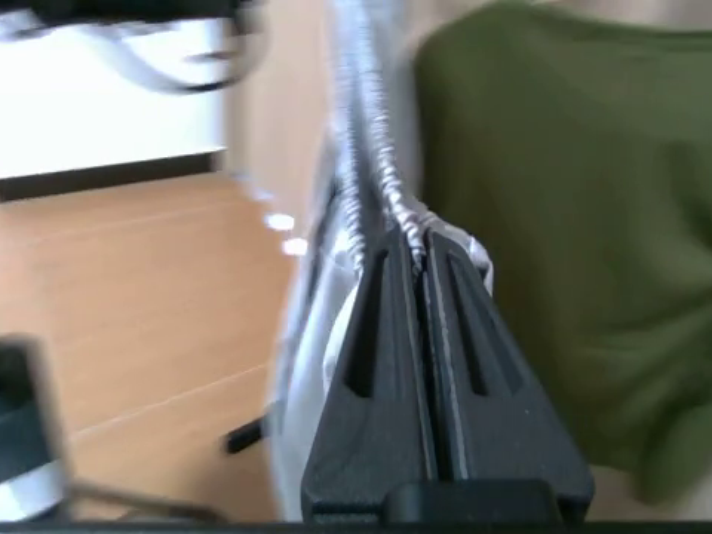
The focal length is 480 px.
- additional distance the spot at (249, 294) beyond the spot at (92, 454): 1.3 feet
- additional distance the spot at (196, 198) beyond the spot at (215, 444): 2.4 feet
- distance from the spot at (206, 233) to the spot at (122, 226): 0.9 feet
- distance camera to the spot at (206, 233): 5.4 feet
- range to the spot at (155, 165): 6.2 feet
